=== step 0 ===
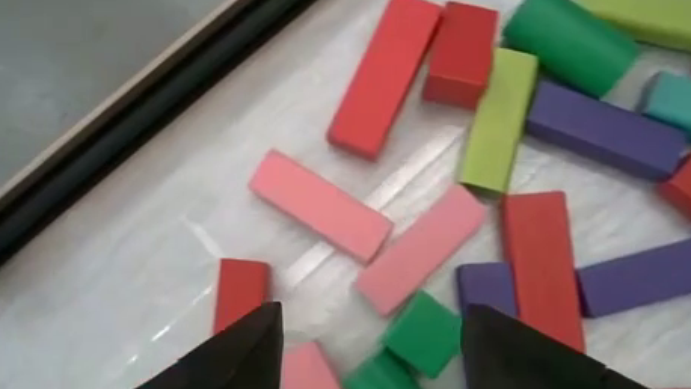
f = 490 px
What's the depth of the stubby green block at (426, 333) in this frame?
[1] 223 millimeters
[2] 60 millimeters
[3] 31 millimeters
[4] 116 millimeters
1
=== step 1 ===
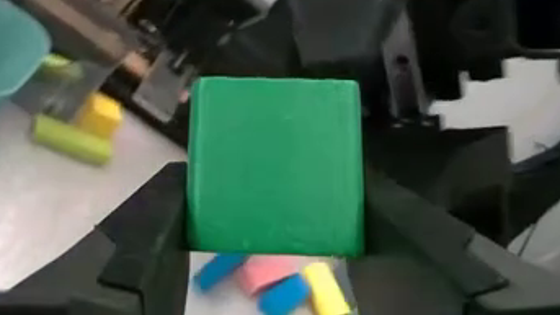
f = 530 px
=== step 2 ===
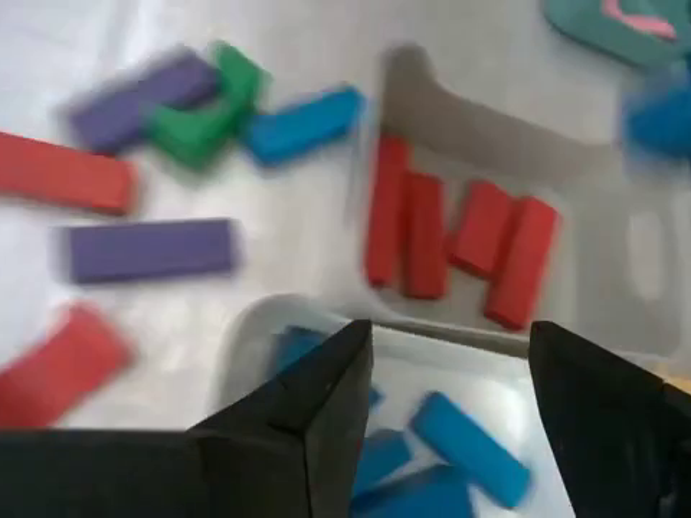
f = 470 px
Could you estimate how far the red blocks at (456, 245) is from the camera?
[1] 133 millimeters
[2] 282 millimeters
2
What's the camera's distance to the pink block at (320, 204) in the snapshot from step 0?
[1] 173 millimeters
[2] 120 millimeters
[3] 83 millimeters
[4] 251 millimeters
4
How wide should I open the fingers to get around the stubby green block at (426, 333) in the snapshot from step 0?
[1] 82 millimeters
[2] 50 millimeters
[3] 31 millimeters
3
